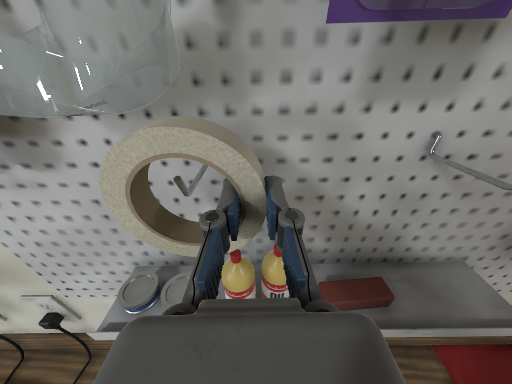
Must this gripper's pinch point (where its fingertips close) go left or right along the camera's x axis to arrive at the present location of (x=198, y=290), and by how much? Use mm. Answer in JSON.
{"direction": "left", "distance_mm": 21}

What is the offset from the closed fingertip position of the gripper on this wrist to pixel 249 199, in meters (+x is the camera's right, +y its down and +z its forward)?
(-0.002, -0.001, -0.010)

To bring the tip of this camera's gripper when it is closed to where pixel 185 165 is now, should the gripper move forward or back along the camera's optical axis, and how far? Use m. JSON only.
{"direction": "forward", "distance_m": 0.064}

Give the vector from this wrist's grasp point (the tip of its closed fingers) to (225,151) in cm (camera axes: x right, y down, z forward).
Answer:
(-1.5, -2.9, -3.0)

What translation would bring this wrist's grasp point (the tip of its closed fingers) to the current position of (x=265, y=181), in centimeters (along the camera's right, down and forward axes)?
(0.9, -1.4, 0.2)

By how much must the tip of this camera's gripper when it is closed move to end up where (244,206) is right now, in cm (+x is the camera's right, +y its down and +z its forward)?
(-0.6, 0.4, -0.7)

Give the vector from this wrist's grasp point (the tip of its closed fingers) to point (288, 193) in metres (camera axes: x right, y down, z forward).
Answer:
(0.042, -0.004, 0.086)

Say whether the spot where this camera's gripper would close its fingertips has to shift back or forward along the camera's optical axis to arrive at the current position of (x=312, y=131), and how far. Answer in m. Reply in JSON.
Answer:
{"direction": "forward", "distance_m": 0.044}

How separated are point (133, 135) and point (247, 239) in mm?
104

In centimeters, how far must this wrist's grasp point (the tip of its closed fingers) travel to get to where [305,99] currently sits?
10.4

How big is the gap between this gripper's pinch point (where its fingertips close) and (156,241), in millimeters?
87

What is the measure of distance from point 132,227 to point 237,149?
10.3 centimetres

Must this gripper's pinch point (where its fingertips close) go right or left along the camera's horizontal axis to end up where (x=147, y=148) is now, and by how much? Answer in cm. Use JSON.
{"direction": "left", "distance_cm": 6.0}

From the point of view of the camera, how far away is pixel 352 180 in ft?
0.695

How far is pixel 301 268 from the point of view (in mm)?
76

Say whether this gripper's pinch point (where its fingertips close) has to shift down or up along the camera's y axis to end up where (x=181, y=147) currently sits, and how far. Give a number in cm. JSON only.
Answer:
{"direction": "up", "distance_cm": 3.1}

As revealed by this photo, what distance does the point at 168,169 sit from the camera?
0.203 metres

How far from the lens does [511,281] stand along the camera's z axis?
33.2 centimetres

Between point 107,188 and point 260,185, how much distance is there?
100mm

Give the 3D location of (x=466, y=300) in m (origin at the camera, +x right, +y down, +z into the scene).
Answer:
(0.286, 0.148, 0.249)
